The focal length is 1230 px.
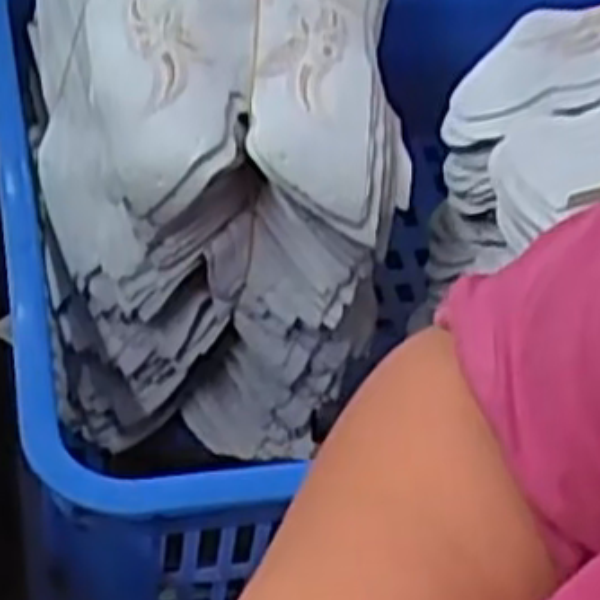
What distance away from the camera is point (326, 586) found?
0.299 metres

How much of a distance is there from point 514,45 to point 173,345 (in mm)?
234

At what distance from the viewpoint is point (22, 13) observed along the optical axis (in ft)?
2.474

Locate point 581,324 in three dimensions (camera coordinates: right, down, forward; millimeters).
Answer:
(70, 6, 316)

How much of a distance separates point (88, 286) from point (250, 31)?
0.150m

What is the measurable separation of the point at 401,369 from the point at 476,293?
0.113 feet

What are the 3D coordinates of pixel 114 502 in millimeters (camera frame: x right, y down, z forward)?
(-76, 83, 499)

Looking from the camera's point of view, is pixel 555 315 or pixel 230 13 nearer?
pixel 555 315

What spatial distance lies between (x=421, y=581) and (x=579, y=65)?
39.6 centimetres

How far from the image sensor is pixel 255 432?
691 mm

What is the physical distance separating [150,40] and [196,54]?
0.083 ft

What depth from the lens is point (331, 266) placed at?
61.8cm

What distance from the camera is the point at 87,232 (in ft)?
1.966

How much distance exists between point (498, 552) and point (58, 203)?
371 millimetres

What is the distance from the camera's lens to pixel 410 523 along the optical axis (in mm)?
324

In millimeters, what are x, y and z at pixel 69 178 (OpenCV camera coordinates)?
(-117, -62, 621)

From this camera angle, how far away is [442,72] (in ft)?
2.778

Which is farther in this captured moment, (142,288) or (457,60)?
(457,60)

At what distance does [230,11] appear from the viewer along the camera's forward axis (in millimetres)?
614

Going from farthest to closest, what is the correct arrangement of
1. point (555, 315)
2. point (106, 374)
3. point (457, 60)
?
point (457, 60) → point (106, 374) → point (555, 315)

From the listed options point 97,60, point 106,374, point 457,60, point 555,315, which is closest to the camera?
point 555,315

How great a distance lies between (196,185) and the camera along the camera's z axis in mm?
549

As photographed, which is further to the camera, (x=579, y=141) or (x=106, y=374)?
(x=106, y=374)
